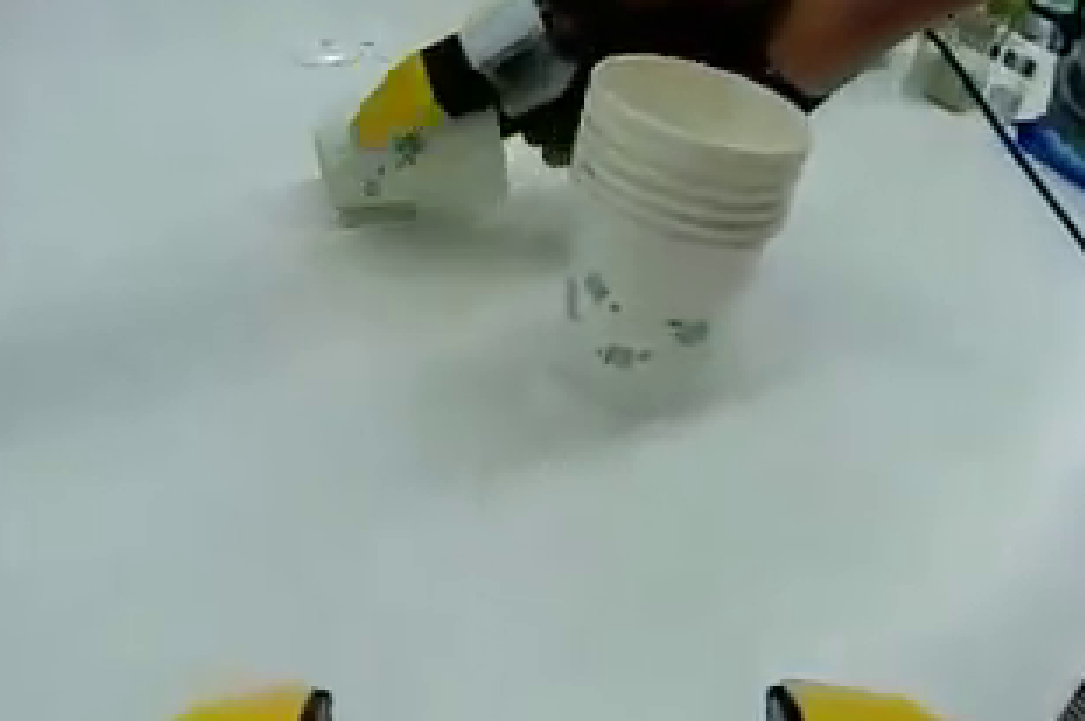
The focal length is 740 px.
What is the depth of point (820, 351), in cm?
32.4
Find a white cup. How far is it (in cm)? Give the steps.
Position in the image: (439, 173)
Edge pixels: (320, 165), (506, 159)
Size in the image = sqrt((506 - 320)^2 + (165 - 159)^2) = 186 px
Real size: about 8.5 cm
Depth = focal length * real size / size in the image = 740 * 8.5 / 186 = 33.8 cm
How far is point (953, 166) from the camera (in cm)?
56.6
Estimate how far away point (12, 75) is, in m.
0.448
